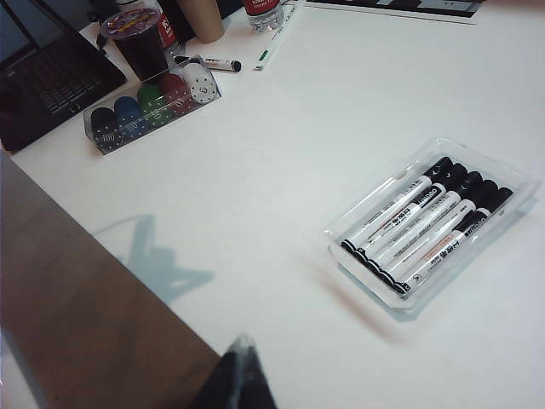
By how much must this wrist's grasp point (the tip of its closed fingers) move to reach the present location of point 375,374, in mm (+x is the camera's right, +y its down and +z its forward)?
(84, 94, 202)

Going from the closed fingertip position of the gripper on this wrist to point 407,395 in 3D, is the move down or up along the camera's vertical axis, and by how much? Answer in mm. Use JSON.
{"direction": "down", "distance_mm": 102}

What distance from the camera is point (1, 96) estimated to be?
791 mm

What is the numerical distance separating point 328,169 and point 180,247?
0.623 feet

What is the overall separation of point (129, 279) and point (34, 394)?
0.430 ft

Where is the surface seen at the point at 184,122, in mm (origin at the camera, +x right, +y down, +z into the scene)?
(-142, -123, 591)

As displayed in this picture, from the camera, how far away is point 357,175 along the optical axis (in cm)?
42.9

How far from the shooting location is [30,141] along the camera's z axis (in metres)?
0.67

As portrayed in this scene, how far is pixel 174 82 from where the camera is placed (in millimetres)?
607

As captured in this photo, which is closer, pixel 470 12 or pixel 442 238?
pixel 442 238

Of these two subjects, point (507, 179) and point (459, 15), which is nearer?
point (507, 179)

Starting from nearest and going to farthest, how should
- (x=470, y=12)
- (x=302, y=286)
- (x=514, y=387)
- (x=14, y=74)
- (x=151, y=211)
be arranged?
(x=514, y=387), (x=302, y=286), (x=151, y=211), (x=470, y=12), (x=14, y=74)

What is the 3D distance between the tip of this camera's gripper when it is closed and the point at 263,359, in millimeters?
251

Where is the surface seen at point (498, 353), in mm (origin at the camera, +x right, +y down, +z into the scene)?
(162, 109, 284)

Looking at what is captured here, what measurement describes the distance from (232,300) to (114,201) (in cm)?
24.3

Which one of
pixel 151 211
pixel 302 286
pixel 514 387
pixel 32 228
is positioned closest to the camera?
pixel 514 387

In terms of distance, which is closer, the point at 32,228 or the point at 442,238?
the point at 442,238

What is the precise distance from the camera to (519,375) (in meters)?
0.27

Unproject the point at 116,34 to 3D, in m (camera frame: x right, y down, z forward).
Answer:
(-0.241, -0.252, 0.582)

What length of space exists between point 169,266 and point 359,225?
8.20 inches

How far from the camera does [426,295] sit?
323 millimetres

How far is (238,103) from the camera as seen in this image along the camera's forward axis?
58.5 cm

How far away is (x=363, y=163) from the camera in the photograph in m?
0.44

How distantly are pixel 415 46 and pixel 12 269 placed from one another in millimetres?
611

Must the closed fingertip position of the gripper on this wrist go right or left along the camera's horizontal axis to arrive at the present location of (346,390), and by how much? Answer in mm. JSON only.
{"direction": "right", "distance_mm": 61}

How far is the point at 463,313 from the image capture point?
0.31 metres

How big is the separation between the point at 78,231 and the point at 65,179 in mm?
128
